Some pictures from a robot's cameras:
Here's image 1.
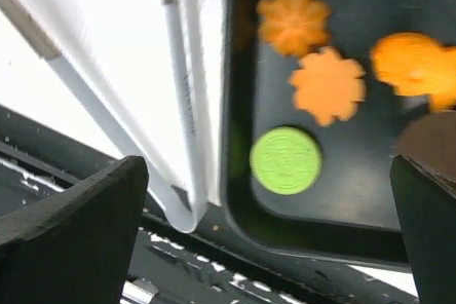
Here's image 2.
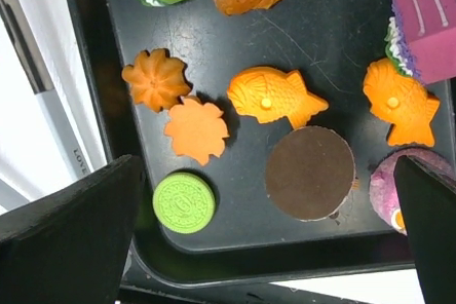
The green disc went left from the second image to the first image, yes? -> No
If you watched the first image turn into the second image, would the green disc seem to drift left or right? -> Left
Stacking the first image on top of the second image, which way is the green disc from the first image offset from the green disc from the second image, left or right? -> Right
